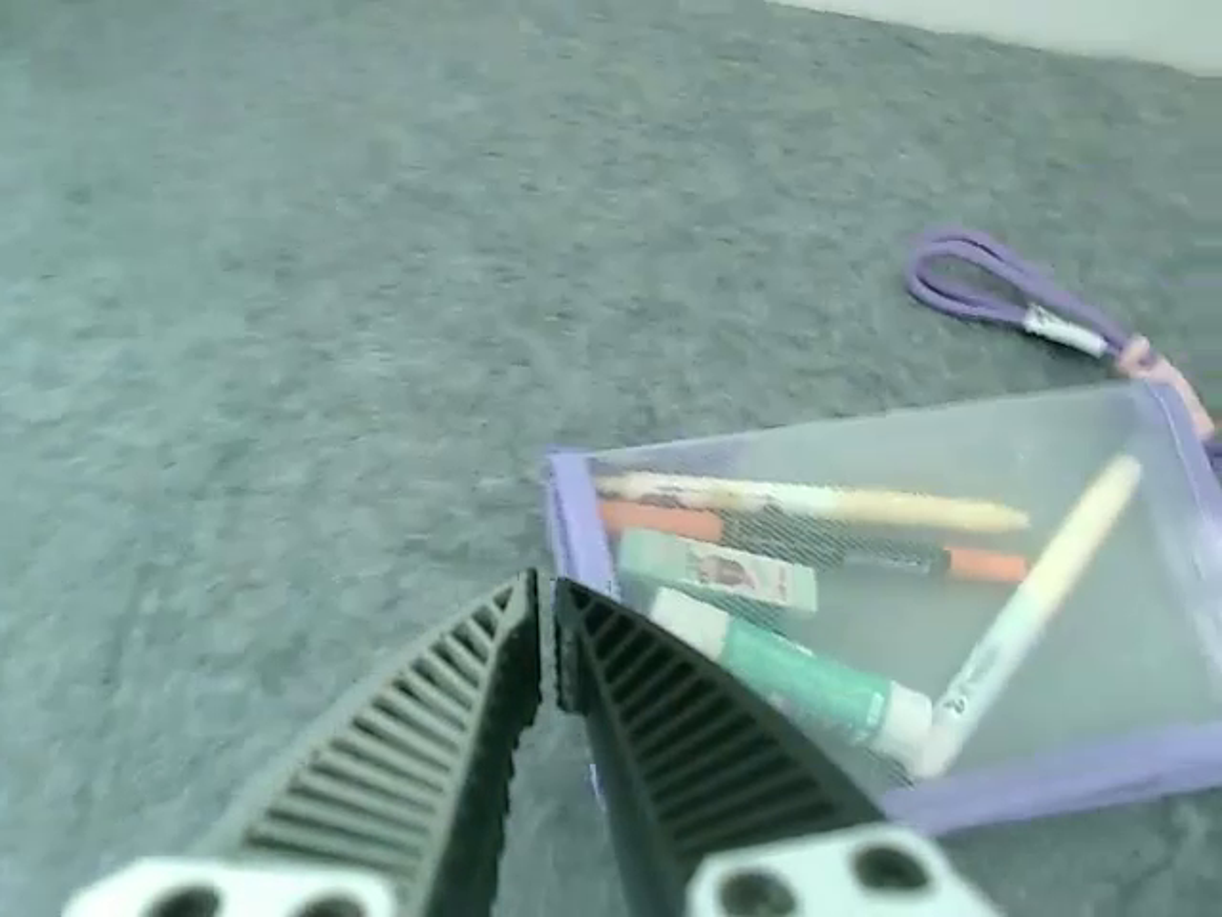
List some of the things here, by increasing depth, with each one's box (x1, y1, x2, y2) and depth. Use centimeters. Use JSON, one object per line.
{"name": "green glue stick", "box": [649, 588, 932, 764], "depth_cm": 23.4}
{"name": "green glue stick", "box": [619, 529, 819, 613], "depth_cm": 24.8}
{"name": "orange black pen", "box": [600, 501, 1029, 585], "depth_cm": 27.4}
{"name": "white marker", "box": [911, 455, 1142, 778], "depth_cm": 27.8}
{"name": "white marker", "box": [596, 472, 1029, 531], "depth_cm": 28.9}

